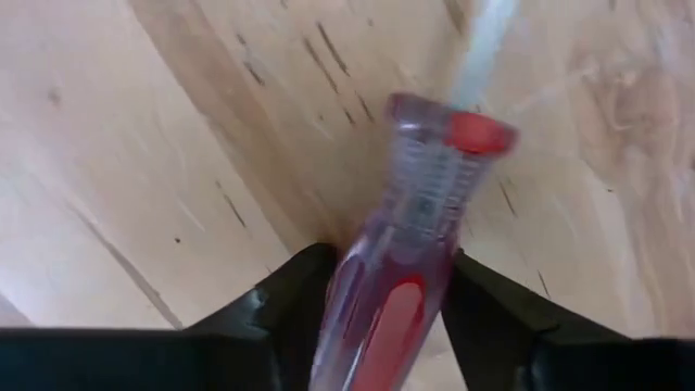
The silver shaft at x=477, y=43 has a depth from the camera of 8 centimeters.
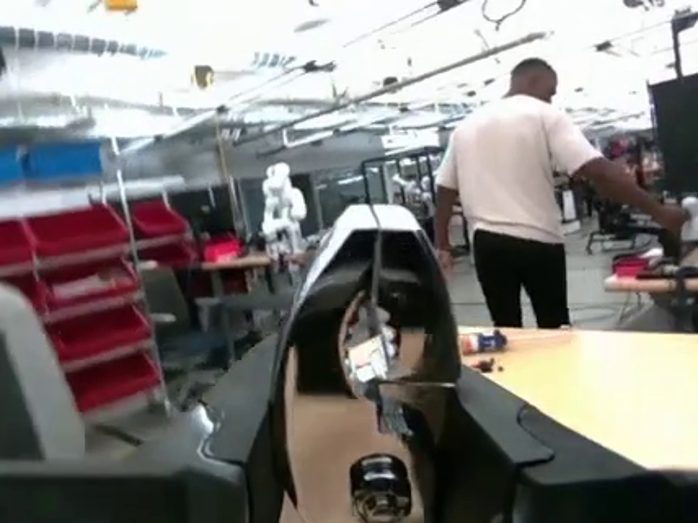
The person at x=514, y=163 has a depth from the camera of 211 centimeters.
